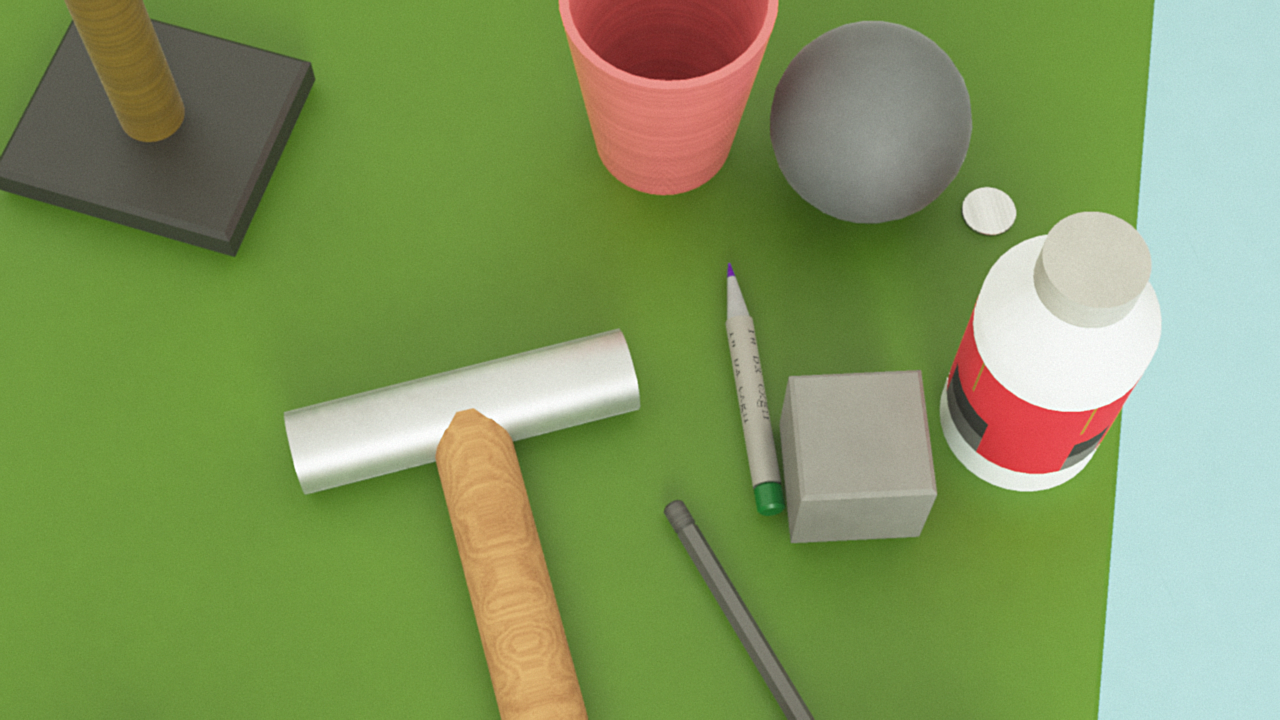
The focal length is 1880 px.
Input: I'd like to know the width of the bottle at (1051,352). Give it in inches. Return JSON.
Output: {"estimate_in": 2.0}
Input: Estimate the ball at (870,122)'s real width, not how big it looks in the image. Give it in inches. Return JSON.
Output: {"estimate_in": 2.6}
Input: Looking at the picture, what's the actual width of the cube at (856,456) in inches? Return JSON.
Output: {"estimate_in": 1.8}
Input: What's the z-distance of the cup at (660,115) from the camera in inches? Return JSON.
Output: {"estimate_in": 23.3}
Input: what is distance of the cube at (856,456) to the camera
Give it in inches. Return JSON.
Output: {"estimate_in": 22.4}
